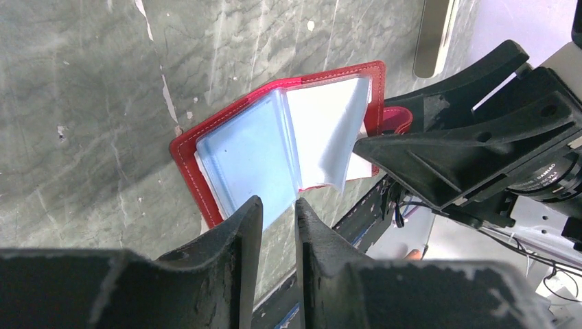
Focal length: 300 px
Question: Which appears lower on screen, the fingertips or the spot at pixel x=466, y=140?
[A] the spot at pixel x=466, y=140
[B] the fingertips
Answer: [B]

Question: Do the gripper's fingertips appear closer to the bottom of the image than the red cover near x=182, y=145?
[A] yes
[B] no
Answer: [A]

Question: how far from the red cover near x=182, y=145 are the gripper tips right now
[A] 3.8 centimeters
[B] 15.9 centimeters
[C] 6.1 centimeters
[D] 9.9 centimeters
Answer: [C]

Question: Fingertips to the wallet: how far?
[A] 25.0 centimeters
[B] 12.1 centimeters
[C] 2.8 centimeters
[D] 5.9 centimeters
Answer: [D]

